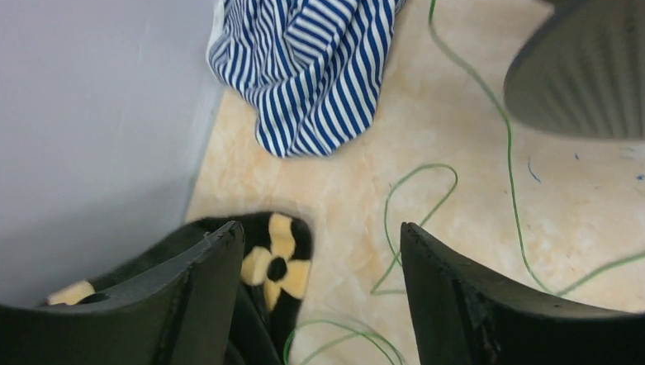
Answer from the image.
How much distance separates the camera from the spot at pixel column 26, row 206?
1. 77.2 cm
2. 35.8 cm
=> 2
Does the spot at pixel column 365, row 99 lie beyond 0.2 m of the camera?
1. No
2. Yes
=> 2
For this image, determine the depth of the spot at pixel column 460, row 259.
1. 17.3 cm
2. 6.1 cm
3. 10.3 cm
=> 3
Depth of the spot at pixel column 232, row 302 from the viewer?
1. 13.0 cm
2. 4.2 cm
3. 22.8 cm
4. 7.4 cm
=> 1
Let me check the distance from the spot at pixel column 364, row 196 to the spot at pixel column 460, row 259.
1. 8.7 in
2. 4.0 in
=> 1
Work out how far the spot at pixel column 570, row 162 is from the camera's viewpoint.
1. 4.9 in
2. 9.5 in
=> 2
